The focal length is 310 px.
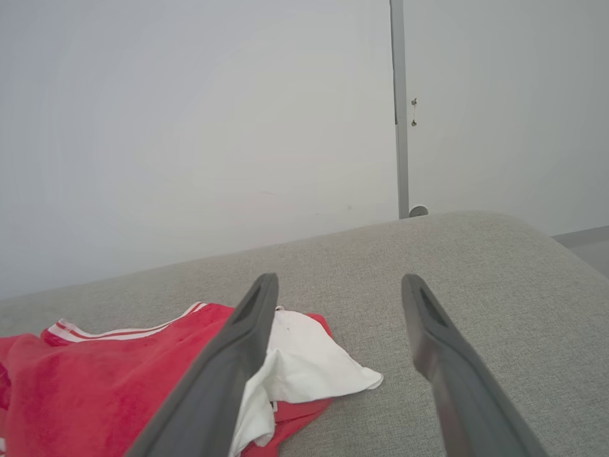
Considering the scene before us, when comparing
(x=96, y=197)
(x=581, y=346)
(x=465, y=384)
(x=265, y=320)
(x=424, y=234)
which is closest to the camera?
(x=465, y=384)

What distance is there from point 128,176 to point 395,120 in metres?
0.457

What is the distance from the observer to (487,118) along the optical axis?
21.68 inches

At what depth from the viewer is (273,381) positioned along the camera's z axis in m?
0.205

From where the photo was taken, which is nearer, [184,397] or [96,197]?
[184,397]

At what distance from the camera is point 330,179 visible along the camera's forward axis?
1.872 feet

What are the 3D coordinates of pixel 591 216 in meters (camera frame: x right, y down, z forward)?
(0.678, -0.029, 0.667)

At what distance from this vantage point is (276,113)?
1.660 ft

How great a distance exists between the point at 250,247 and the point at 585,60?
0.711m

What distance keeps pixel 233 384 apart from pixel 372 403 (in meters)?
0.184

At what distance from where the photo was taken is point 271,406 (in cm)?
20.0

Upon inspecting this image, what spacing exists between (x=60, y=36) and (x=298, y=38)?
0.319m

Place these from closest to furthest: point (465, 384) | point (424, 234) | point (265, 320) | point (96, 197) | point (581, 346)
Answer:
point (465, 384)
point (265, 320)
point (581, 346)
point (424, 234)
point (96, 197)

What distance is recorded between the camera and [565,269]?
0.983 ft

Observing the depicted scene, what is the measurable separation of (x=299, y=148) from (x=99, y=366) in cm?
41.5

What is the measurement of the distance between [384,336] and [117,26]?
51.3cm

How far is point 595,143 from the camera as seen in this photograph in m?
0.579

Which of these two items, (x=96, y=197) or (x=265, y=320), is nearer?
(x=265, y=320)

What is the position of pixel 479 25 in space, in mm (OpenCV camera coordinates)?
(283, -330, 473)

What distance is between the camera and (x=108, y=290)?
42.3 centimetres

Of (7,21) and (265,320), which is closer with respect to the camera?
(265,320)

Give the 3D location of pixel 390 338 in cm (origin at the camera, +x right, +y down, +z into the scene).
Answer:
(7.4, 9.4, 26.3)

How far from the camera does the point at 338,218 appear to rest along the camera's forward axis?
0.611 metres
